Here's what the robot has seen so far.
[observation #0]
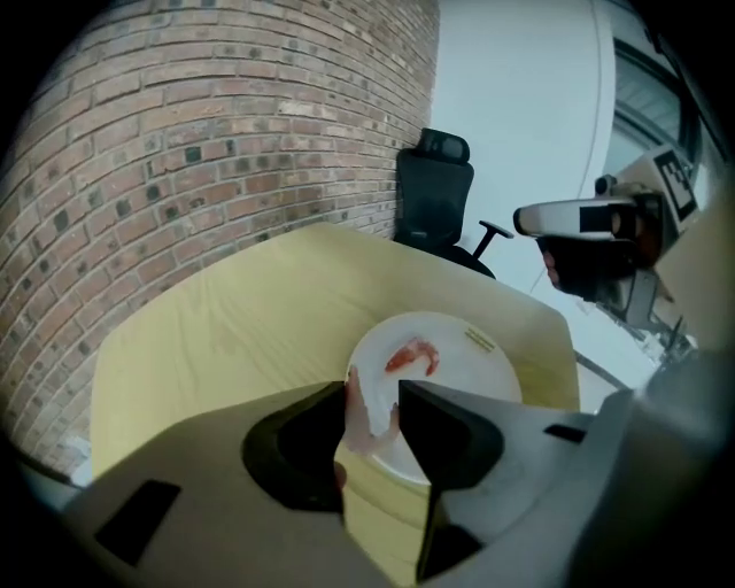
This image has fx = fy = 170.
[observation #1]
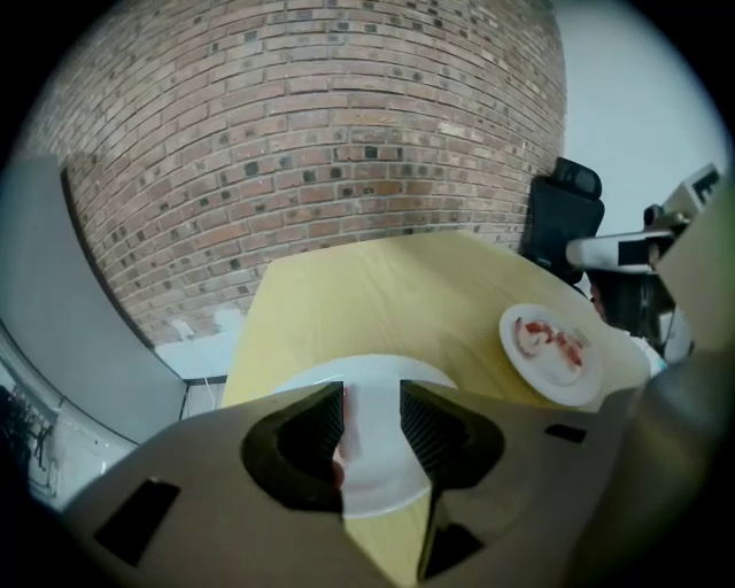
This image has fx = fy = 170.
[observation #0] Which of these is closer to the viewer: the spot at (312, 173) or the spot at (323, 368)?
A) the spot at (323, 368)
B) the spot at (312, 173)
A)
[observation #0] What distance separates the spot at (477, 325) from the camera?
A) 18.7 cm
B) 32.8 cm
A)
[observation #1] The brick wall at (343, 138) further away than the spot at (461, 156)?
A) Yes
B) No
B)
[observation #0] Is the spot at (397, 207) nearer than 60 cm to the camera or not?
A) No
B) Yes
A)
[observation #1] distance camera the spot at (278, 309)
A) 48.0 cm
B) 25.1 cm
B)
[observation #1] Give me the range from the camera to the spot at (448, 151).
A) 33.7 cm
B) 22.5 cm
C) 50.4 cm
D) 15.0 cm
C)
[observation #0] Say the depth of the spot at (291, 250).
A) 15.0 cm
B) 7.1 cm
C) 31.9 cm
C)
